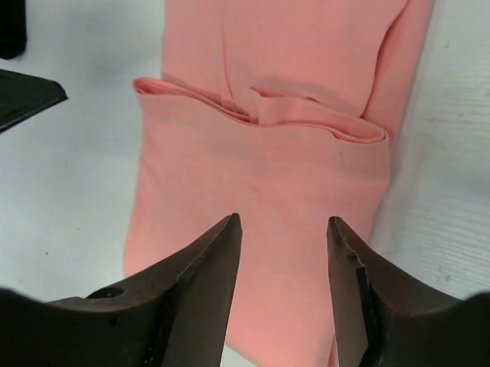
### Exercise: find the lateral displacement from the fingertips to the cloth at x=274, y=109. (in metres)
left by 0.012

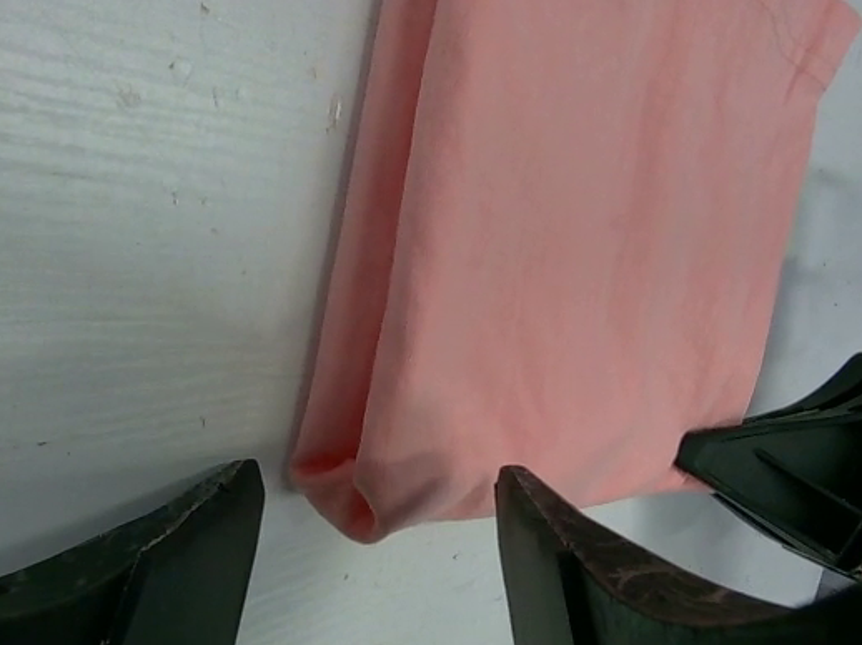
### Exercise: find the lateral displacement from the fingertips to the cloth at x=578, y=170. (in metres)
right by 0.055

